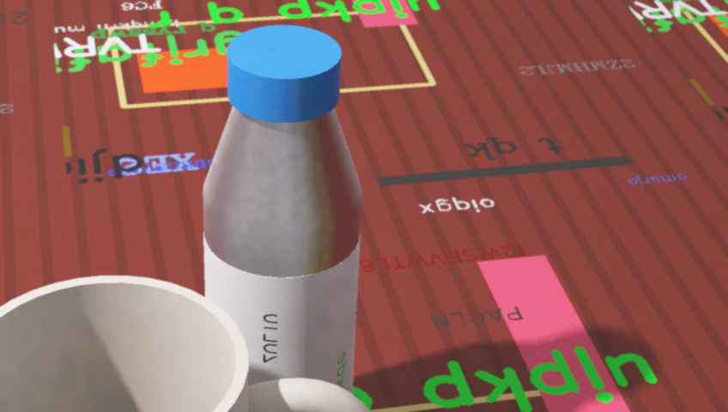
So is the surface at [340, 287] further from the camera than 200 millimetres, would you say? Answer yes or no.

yes

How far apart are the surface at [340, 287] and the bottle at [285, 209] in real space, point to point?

34 millimetres

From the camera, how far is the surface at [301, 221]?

386 millimetres

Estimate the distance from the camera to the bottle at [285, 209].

384 millimetres

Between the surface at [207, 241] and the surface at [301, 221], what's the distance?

33 millimetres

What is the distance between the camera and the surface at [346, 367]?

428 millimetres

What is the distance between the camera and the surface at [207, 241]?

404 millimetres

